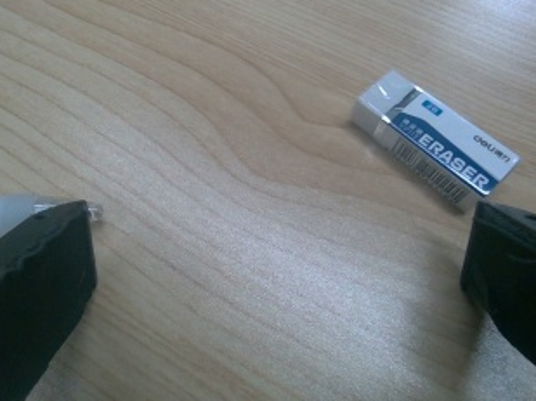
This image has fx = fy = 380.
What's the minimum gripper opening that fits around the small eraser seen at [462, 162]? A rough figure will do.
Approximately 2cm.

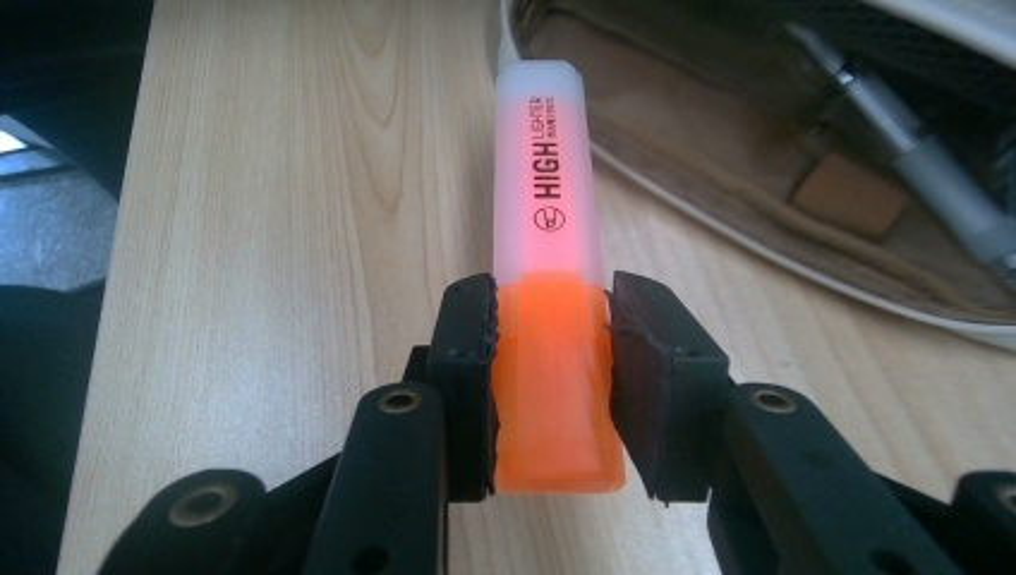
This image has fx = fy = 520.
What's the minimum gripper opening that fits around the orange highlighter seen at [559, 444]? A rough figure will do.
Approximately 2cm.

